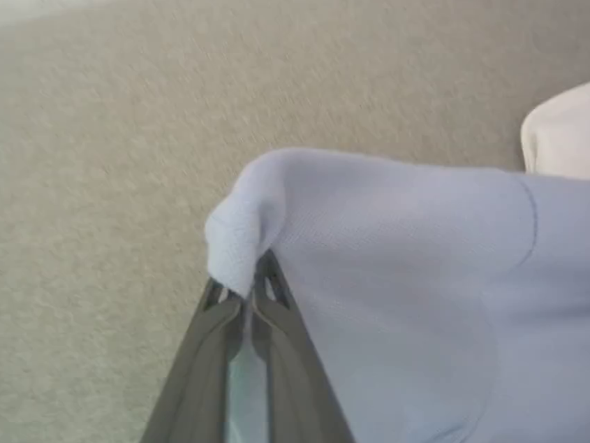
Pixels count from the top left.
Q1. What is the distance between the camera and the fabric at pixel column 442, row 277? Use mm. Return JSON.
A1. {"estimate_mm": 166}

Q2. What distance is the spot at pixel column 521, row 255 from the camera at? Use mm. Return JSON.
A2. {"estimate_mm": 167}

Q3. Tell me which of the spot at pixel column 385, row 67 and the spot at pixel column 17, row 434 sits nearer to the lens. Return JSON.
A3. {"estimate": "spot at pixel column 17, row 434"}

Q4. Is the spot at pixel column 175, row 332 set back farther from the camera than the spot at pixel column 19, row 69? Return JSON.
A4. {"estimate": false}

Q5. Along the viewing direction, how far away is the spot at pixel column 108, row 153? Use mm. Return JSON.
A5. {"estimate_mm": 194}

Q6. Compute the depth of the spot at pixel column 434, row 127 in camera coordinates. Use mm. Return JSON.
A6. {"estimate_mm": 221}

